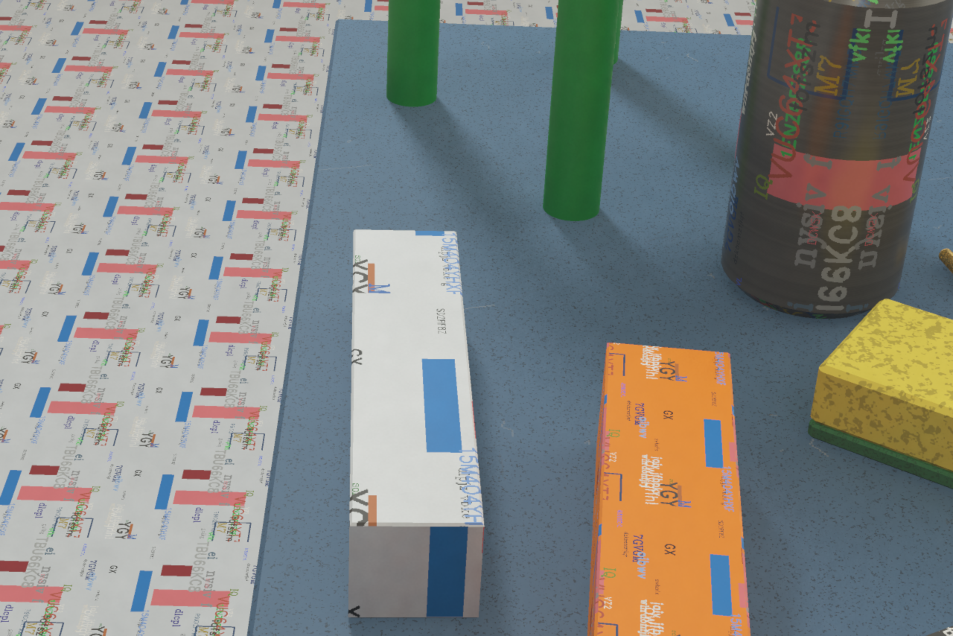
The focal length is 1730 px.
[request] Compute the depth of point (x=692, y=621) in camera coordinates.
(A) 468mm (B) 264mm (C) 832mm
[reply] A
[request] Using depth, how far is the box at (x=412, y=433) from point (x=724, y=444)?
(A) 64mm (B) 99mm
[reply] B
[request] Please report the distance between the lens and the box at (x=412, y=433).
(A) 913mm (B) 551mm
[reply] B
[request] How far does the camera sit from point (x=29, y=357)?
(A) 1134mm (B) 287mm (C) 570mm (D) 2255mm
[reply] D
